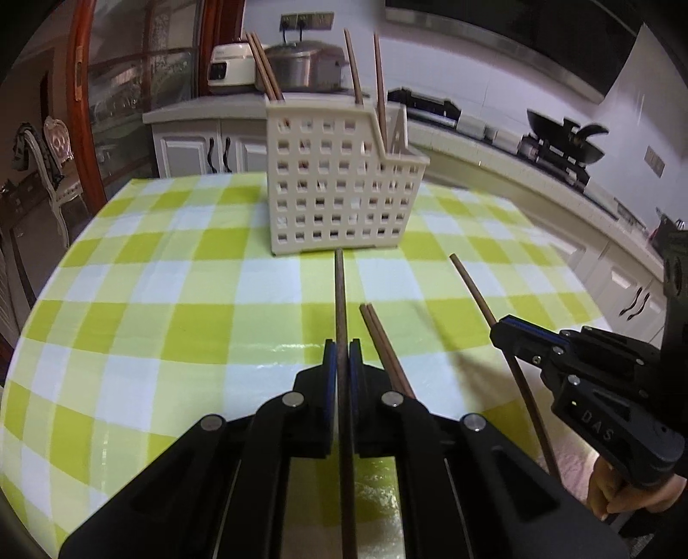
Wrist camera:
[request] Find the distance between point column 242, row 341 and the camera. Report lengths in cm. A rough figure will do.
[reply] approximately 19 centimeters
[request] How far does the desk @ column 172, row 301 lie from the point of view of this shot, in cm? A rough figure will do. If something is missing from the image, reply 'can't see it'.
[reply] approximately 20 centimeters
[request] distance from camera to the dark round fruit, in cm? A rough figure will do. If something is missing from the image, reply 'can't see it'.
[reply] can't see it
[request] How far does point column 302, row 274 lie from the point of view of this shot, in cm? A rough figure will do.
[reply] approximately 25 centimeters
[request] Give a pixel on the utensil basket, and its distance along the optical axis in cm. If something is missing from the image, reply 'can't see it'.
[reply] column 340, row 181, 22 centimeters
